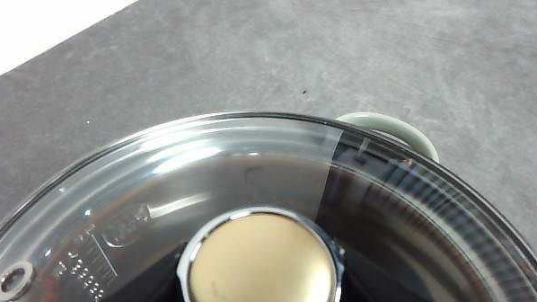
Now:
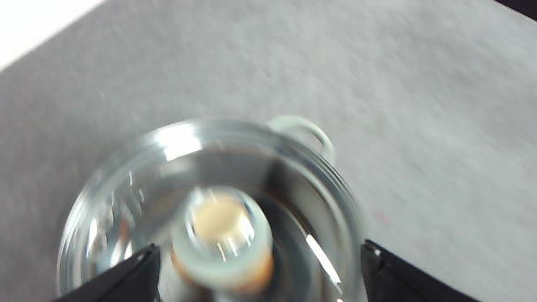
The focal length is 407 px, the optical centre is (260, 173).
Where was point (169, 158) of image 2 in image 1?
[161, 171]
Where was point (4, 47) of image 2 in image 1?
out of view
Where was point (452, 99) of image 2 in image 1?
out of view
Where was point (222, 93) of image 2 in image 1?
hidden
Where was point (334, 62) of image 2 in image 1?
[389, 76]
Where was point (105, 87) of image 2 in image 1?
[92, 112]
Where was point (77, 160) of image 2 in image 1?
hidden
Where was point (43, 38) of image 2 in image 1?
[22, 60]
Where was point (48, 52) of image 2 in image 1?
[25, 75]
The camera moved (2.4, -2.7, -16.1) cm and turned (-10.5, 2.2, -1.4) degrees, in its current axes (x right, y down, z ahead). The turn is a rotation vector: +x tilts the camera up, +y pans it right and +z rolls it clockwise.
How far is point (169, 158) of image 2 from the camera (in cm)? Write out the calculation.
Same point in image 1: (161, 171)
Lens distortion: small
Corrected for the turn = (161, 171) rotated by (10.5, -2.2, 1.4) degrees = (143, 92)
Disparity in y = 92 − 158 = -66 px
Pixels from centre = 92 − 173 = -81 px
Depth = (focal length × move down − pixels from centre × move ahead) / disparity = (407 × (-2.7) − (-81) × (-16.1)) / (-66) = (-1098.9 − 1304.1) / (-66) = -2403 / (-66) = 36.4 cm
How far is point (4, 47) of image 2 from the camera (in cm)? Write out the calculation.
Same point in image 1: out of view, so can't triangulate
Depth ≈ 55.5 cm
